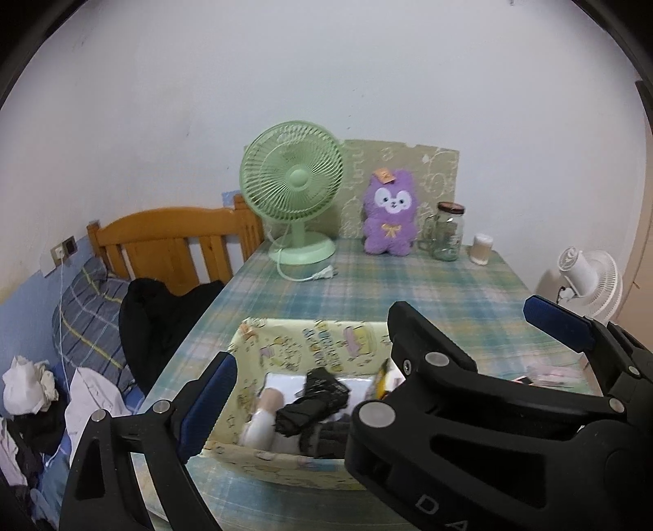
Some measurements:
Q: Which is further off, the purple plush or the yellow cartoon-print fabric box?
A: The more distant is the purple plush.
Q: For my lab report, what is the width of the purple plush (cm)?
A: It's about 12.7 cm across.
